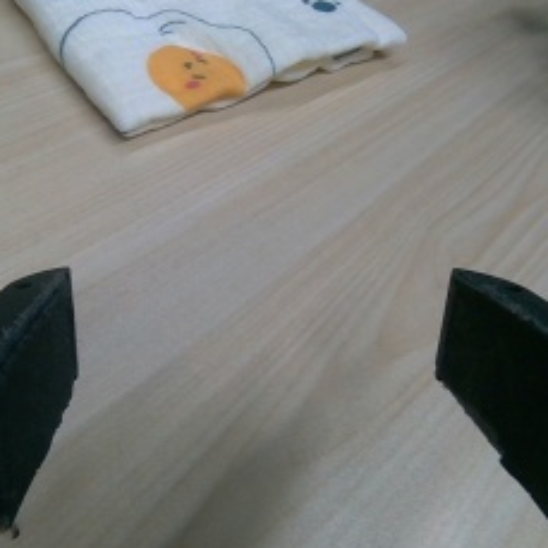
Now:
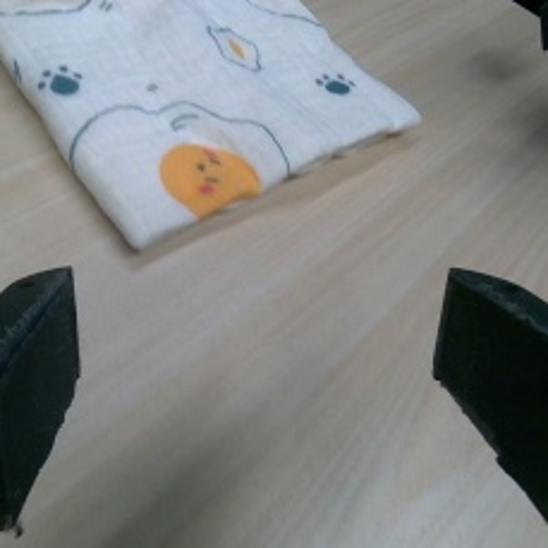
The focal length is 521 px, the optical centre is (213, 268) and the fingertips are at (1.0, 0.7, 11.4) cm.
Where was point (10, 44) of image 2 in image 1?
out of view
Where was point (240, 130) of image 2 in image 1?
[226, 34]
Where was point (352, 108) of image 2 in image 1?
[338, 23]
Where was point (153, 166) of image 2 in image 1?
[140, 61]
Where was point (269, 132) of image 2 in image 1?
[254, 36]
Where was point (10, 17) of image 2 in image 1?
out of view
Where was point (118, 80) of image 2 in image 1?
out of view
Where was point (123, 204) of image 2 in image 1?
[110, 90]
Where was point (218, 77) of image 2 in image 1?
out of view
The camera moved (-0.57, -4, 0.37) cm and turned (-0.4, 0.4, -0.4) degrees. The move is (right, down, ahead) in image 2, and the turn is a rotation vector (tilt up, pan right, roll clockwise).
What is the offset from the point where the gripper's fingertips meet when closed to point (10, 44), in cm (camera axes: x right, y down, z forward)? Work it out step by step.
Match in image 1: out of view, so can't triangulate
Estimated depth ≈ 19.6 cm
Right of the camera = (x - centre x) · depth / focal length = (10 - 213) · 19.6 / 521 = -7.6 cm
Down from the camera = (y - centre y) · depth / focal length = (44 - 268) · 19.6 / 521 = -8.4 cm
From the fingertips = (right, down, depth) - fingertips = (-7.6, -8.4, 19.6) - (1.0, 0.7, 11.4) = (-8.6, -9.1, 8.2) cm
Between the fingers? no
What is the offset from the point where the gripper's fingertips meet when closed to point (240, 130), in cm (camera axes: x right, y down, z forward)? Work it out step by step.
Match in image 1: (226, 34)
Lens distortion: small
With the camera's turn undone = (226, 34) rotated by (0.4, -0.4, 0.4) degrees = (224, 30)
Disparity in y = 30 - 130 = -100 px
Pixels from centre = 30 - 268 = -238 px
Depth = (focal length · move down - pixels from centre · move ahead) / disparity = (521 · (-4) - (-238) · 0.37) / (-100) = (-2084 - (-88.06)) / (-100) = -1995.94 / (-100) = 20.0 cm
Right of the camera = (x - centre x) · depth / focal length = (240 - 213) · 20.0 / 521 = 1.0 cm
Down from the camera = (y - centre y) · depth / focal length = (130 - 268) · 20.0 / 521 = -5.3 cm
From the fingertips = (right, down, depth) - fingertips = (1.0, -5.3, 20.0) - (1.0, 0.7, 11.4) = (0.0, -6.0, 8.6) cm
Between the fingers? no
